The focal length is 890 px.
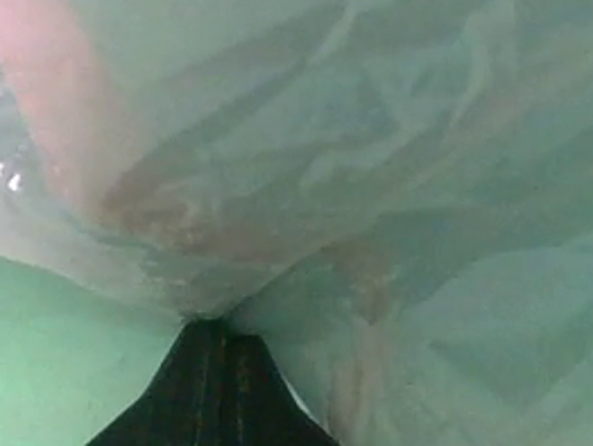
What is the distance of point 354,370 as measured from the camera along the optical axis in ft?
0.47

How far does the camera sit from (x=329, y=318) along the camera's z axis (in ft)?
0.46

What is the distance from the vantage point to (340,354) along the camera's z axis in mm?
142

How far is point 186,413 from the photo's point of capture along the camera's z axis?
101 millimetres

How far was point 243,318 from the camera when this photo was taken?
143 mm

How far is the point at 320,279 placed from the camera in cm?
13.6
